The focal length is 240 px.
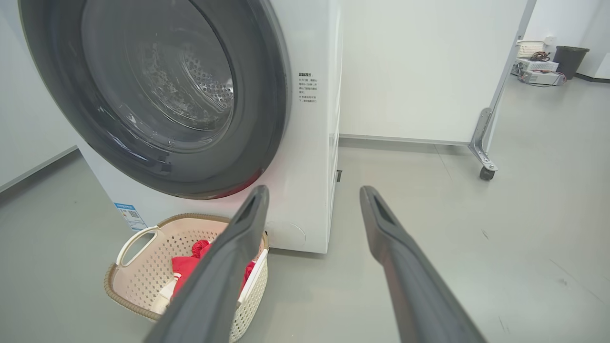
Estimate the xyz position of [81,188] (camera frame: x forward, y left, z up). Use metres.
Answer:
(0.875, 0.851, -0.071)

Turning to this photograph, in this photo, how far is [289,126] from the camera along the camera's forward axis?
15.25 inches

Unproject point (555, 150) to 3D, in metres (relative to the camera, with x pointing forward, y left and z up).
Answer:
(1.009, -1.149, 0.090)

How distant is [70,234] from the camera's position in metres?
0.688

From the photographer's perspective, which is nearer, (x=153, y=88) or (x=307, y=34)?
(x=307, y=34)

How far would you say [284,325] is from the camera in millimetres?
466

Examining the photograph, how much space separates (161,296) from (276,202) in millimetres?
334

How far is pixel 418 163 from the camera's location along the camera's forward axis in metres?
0.960

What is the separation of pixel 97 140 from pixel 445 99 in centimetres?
103.5

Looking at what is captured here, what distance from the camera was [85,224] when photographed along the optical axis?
0.722 metres

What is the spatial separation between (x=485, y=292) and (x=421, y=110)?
645 millimetres

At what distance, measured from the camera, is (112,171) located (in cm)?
52.6

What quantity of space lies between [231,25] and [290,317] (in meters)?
0.523

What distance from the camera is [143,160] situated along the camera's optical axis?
45.5cm

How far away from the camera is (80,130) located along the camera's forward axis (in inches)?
17.17

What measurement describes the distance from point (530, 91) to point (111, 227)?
276.9cm

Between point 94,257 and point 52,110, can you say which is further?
point 52,110

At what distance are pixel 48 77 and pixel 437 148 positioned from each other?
1246 mm

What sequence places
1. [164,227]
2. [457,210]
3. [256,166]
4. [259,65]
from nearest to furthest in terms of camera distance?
[259,65], [256,166], [164,227], [457,210]

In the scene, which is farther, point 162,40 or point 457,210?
point 457,210

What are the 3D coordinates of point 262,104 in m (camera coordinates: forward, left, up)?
(0.328, 0.056, 0.092)

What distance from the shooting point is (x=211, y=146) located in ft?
1.384

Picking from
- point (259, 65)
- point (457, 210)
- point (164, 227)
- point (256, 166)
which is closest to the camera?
point (259, 65)
